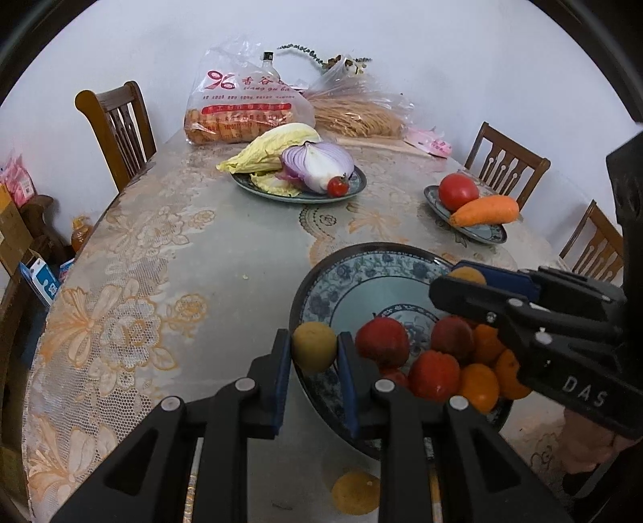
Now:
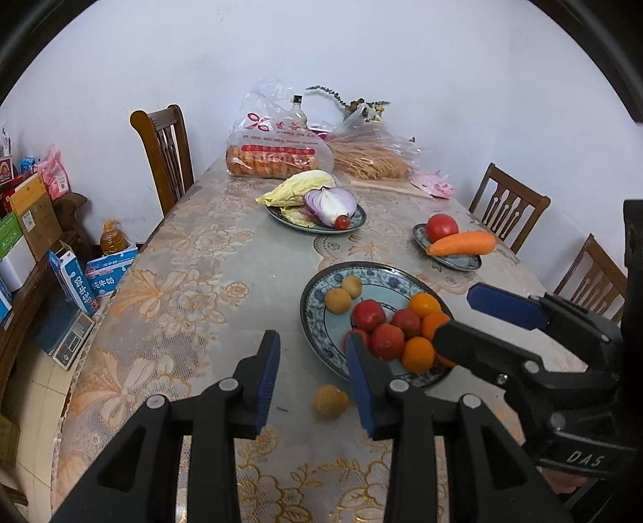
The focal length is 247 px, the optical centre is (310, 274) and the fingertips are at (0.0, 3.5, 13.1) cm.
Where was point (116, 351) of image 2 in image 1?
[51, 417]
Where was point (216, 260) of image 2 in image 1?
[162, 261]
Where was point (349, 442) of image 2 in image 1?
out of view
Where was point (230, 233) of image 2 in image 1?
[184, 216]
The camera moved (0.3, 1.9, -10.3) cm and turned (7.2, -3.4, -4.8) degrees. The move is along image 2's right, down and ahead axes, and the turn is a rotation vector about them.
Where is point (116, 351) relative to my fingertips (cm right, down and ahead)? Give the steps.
In image 1: (51, 417)
Lens distortion: too large to triangulate
Depth ≈ 17.3 cm
Right of the camera ≈ -18.5 cm
Down from the camera ≈ 7.3 cm
Offset = (right, down, depth) - fingertips = (-18.5, 7.3, 17.3) - (0.0, 3.5, 13.1) = (-18.5, 3.8, 4.2) cm
Between the fingers? no
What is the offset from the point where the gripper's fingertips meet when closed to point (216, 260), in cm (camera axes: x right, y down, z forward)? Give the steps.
In image 1: (162, 261)
Lens distortion: too large to triangulate
Depth ≈ 29.8 cm
Right of the camera ≈ -12.0 cm
Down from the camera ≈ -1.8 cm
Offset = (right, down, depth) - fingertips = (-12.0, -1.8, 29.8) - (0.0, 3.5, 13.1) = (-12.0, -5.3, 16.7) cm
Between the fingers? no
